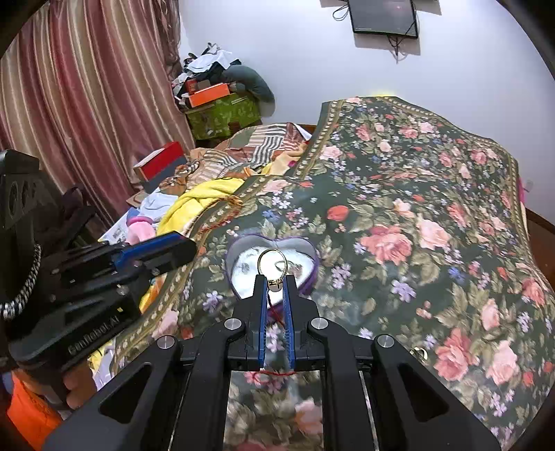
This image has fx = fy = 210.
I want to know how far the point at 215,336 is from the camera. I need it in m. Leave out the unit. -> 0.068
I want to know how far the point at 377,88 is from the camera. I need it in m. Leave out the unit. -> 1.016
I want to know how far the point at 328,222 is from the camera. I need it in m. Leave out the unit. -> 0.269
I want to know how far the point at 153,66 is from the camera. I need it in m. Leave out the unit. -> 1.141
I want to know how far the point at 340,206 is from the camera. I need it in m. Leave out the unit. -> 0.271
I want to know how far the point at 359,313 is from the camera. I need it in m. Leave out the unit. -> 0.194
